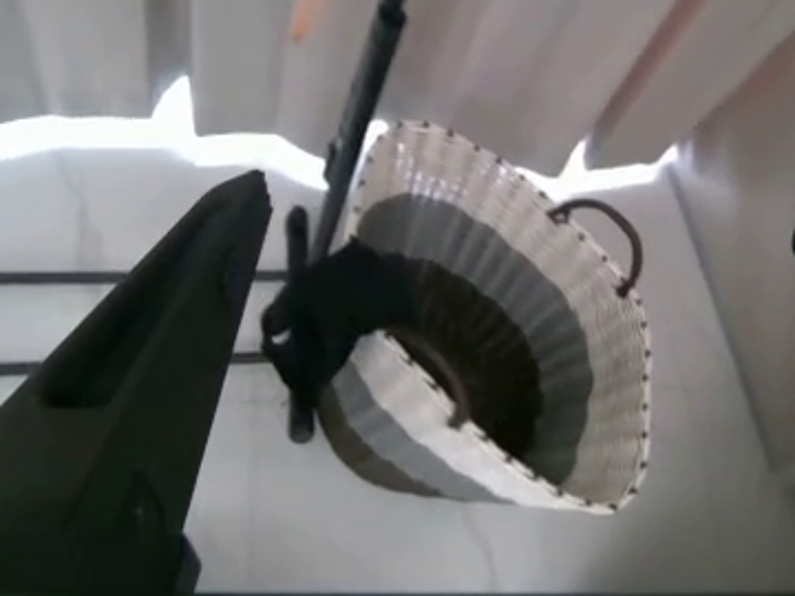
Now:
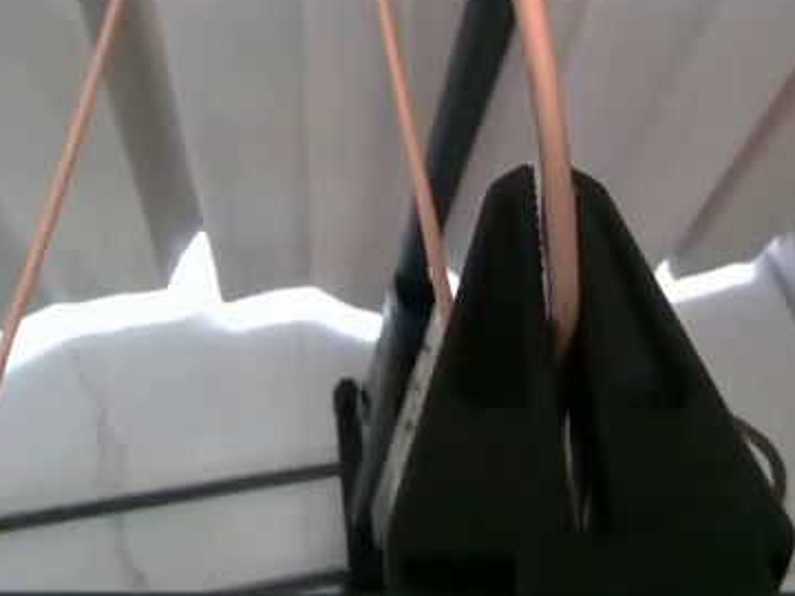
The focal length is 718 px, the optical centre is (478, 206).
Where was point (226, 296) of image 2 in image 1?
[199, 131]
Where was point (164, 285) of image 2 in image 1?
[148, 115]
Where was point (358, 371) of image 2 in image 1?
[310, 204]
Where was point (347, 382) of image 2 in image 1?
[299, 209]
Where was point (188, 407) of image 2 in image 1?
[160, 212]
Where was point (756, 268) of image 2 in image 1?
[656, 171]
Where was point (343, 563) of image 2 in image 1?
hidden
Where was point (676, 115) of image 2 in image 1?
[597, 1]
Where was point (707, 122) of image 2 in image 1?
[622, 12]
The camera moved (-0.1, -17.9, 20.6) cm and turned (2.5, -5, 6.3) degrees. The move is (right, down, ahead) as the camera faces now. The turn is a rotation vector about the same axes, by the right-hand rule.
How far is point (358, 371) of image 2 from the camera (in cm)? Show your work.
Match in image 1: (310, 204)
Lens distortion: small
Corrected for the turn = (310, 204) rotated by (-2.5, 5, -6.3) degrees = (377, 250)
Shift in y = 250 - 371 = -121 px
Pixels from centre = 250 - 206 = 44 px
Depth = (focal length · move down - pixels from centre · move ahead) / shift = (718 · (-17.9) - 44 · 20.6) / (-121) = (-12852.2 - 906.4) / (-121) = -13758.6 / (-121) = 113.7 cm
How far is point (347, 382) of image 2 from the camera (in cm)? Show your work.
Match in image 1: (299, 209)
Lens distortion: small
Corrected for the turn = (299, 209) rotated by (-2.5, 5, -6.3) degrees = (367, 256)
Shift in y = 256 - 382 = -126 px
Pixels from centre = 256 - 206 = 50 px
Depth = (focal length · move down - pixels from centre · move ahead) / shift = (718 · (-17.9) - 50 · 20.6) / (-126) = (-12852.2 - 1030) / (-126) = -13882.2 / (-126) = 110.2 cm
